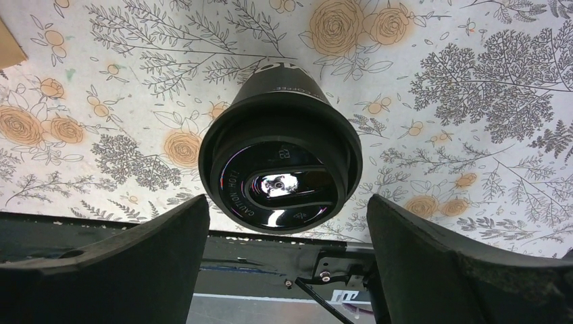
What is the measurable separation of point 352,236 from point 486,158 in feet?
0.55

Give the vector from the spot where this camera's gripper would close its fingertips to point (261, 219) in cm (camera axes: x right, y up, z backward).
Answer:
(-1.4, -1.1, -0.8)

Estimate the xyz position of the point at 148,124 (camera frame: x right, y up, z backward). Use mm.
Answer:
(-128, 37, -264)

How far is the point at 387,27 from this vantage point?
22.2 cm

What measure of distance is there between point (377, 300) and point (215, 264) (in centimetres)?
20.6

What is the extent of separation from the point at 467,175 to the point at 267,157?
0.862 feet

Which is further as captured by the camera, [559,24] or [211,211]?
[211,211]

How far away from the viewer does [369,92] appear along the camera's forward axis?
0.828ft

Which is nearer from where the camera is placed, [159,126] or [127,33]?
[127,33]

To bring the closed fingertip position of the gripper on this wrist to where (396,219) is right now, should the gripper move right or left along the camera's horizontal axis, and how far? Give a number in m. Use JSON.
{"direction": "right", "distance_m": 0.041}

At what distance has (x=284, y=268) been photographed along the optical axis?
38.7 cm

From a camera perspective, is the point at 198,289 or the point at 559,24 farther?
the point at 198,289

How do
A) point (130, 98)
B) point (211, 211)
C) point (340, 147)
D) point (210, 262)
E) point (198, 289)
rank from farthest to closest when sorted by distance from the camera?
point (198, 289) > point (210, 262) > point (211, 211) > point (130, 98) > point (340, 147)

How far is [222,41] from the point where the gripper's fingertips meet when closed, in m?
0.15

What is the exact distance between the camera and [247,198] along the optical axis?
14.7 centimetres

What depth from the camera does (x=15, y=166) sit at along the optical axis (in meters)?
0.29

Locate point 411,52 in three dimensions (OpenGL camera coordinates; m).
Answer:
(0.098, 0.091, -0.234)

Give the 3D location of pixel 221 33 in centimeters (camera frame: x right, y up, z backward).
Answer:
(-5.1, 10.1, -22.2)

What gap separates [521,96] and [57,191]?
46.5 centimetres

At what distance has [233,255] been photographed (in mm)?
371

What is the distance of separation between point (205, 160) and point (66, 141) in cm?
21.0

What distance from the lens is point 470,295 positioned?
64mm

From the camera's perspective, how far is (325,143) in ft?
0.43

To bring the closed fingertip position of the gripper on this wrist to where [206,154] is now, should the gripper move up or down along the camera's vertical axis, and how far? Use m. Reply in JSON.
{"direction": "up", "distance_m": 0.023}

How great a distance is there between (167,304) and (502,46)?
28.9 centimetres

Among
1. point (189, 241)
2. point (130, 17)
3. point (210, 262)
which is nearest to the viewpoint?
point (189, 241)

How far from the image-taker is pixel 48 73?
0.773 feet
